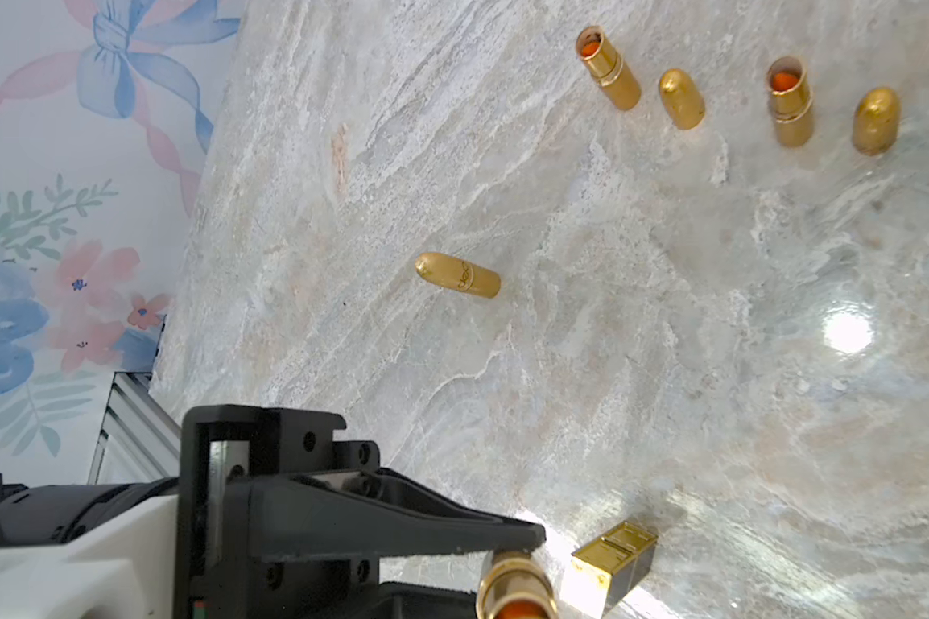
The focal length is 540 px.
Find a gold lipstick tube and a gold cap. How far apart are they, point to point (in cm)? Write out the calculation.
Gold lipstick tube: at (787, 75), depth ≈ 23.8 cm
Gold cap: at (878, 112), depth ≈ 23.7 cm
Gap in the image plane ≈ 4.3 cm
Depth gap = 23.8 − 23.7 = 0.1 cm
Total distance = √(gap in the image plane² + depth gap²) = √(4.3² + 0.1²) = 4.3 cm
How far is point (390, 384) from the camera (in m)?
0.425
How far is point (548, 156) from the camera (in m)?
0.359
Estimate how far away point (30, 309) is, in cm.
54.8
